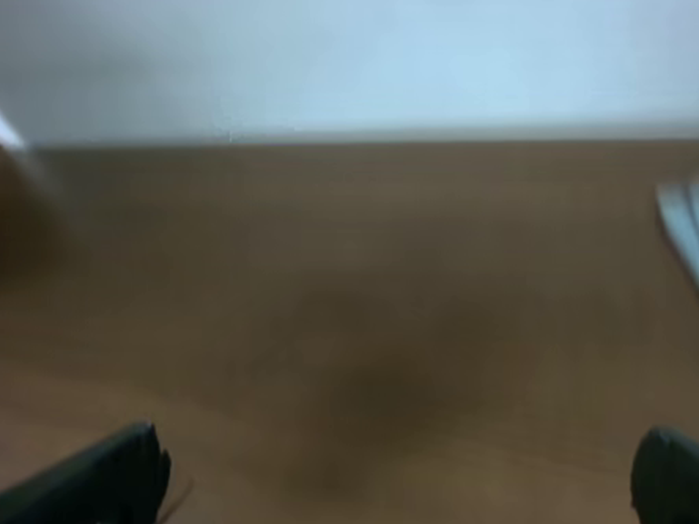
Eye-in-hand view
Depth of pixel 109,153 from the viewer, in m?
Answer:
I'd estimate 0.935 m.
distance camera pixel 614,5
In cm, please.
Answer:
49.7 cm, roughly.
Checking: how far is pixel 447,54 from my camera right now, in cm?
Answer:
59.7 cm or so.
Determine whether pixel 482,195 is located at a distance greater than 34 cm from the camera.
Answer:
yes
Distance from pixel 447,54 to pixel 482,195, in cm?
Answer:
approx 17.6 cm
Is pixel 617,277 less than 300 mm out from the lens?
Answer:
no
